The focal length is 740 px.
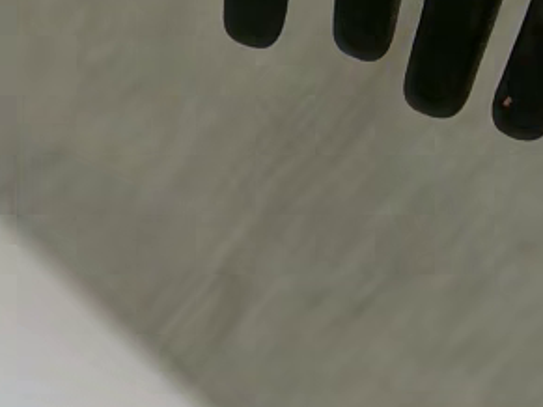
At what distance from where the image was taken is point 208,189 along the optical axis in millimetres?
697

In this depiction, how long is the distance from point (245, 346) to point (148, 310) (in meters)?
0.106

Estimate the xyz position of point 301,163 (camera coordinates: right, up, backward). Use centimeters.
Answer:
(2.7, 3.6, -66.8)

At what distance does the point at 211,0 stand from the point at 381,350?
360 millimetres

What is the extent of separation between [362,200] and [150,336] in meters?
0.246

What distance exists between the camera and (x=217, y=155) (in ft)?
2.282

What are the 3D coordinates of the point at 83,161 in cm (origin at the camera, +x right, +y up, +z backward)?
(-19.2, 4.2, -74.6)

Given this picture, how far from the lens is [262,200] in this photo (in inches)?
26.67

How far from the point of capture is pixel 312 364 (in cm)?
65.2

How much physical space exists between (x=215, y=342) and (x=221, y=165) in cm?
16.6

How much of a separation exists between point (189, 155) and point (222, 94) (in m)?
0.066

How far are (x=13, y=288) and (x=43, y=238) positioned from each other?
10.0 cm

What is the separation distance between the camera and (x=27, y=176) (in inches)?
30.28

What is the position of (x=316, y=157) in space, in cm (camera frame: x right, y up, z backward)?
(4.0, 4.0, -66.3)

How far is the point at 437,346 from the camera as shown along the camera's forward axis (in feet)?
2.024

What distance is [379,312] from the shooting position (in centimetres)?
63.5

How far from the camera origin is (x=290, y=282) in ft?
2.179

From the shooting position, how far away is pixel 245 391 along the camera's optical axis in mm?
672
